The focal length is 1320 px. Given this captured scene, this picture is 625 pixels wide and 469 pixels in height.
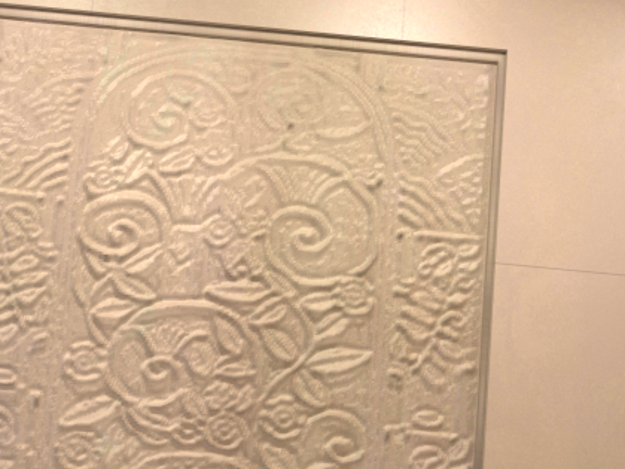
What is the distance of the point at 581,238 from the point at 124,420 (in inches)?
38.8

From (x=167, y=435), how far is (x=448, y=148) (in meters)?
0.82

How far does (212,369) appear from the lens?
2.62 metres

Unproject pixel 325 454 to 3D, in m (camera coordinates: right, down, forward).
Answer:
(0.02, 0.44, 2.61)

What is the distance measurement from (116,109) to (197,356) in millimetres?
536

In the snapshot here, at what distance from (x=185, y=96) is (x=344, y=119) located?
1.08 feet

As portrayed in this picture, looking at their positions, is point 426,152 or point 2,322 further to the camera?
point 426,152

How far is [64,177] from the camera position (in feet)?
8.72

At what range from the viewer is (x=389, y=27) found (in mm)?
2778

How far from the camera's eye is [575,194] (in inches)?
108

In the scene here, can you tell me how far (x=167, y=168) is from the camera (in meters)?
2.69

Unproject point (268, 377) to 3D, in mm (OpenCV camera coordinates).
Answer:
(-87, 285, 2631)

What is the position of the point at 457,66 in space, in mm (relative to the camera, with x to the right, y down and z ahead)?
(295, -345, 2805)

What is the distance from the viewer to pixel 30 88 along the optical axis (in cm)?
269

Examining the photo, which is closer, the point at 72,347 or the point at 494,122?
the point at 72,347

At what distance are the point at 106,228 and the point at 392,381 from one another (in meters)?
0.65

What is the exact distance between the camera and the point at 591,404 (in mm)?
2664

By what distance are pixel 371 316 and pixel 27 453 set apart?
2.42ft

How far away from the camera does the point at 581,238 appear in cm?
273

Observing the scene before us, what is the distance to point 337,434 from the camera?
2.62 meters
